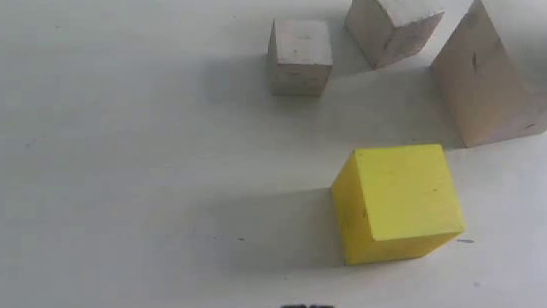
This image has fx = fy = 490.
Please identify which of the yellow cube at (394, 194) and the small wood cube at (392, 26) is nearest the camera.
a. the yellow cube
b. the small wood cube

a. the yellow cube

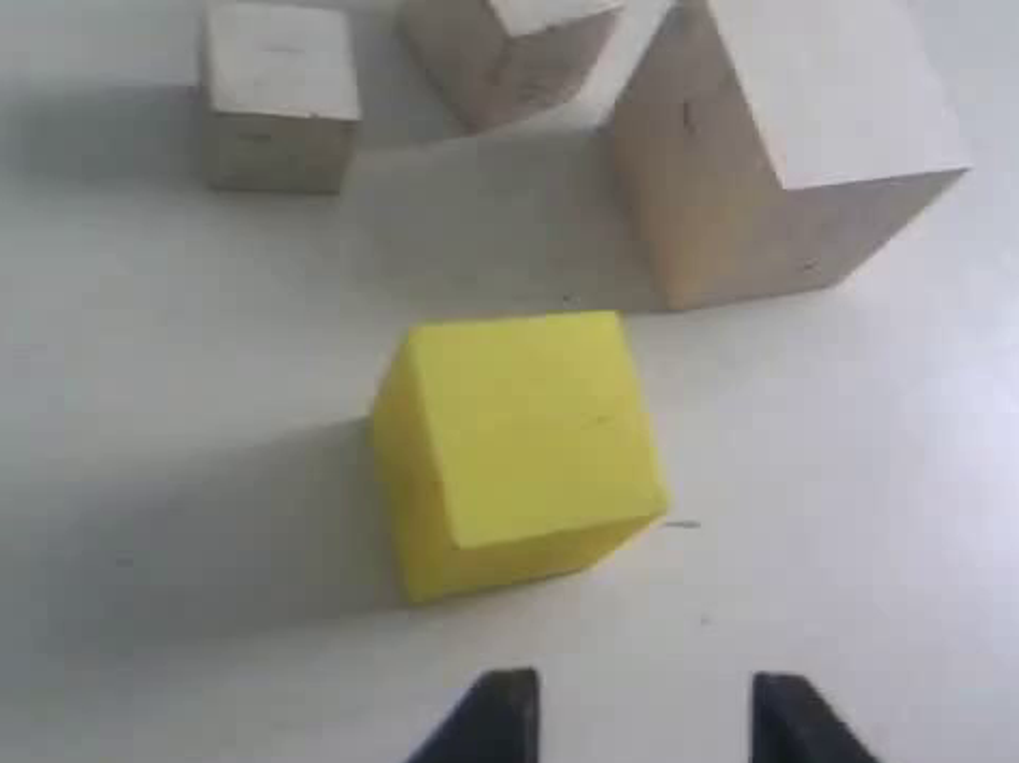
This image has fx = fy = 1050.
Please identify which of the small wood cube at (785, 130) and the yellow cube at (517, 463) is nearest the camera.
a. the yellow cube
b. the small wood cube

a. the yellow cube

